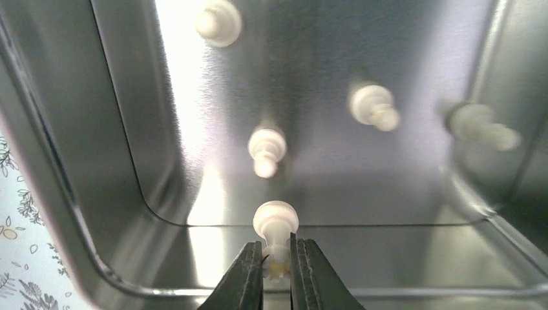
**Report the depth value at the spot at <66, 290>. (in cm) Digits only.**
17.5

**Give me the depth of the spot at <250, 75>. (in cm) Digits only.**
11.0

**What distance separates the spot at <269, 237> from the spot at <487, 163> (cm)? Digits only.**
10.6

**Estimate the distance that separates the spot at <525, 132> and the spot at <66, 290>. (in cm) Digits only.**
26.6

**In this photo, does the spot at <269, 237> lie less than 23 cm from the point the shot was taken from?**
Yep

